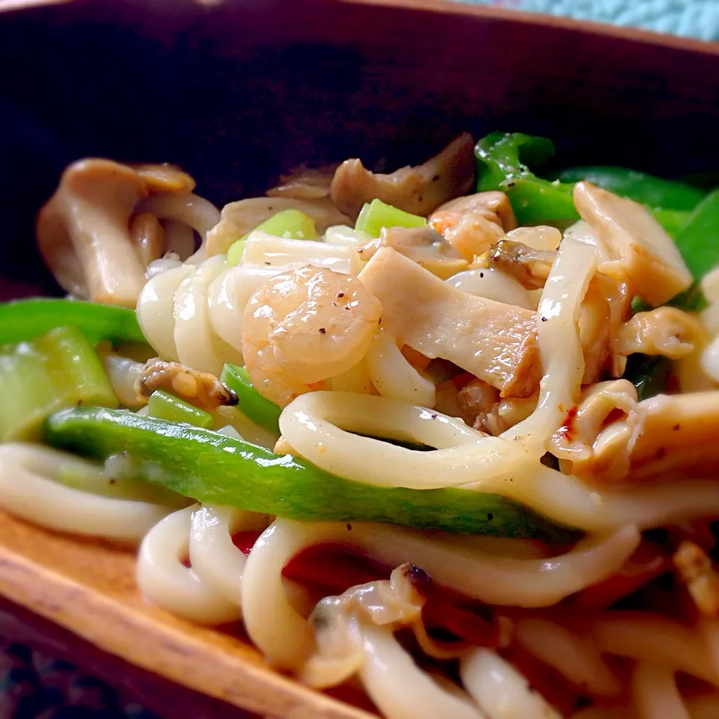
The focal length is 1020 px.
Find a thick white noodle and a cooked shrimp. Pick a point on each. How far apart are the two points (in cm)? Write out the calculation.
Thick white noodle: at (462, 559), depth ≈ 14.6 cm
Cooked shrimp: at (306, 330), depth ≈ 14.6 cm
Difference in the image plane ≈ 4.0 cm
Depth difference = 14.6 − 14.6 = 0.0 cm
Distance = √(difference in the image plane² + depth difference²) = √(4.0² + 0.0²) = 4.0 cm
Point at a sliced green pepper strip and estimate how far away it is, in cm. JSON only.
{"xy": [281, 478], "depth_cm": 14.8}
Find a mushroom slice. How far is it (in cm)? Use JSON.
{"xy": [455, 323], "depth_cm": 15.2}
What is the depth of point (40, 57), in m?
0.211
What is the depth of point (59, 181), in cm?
21.5
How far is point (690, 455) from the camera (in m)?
0.144
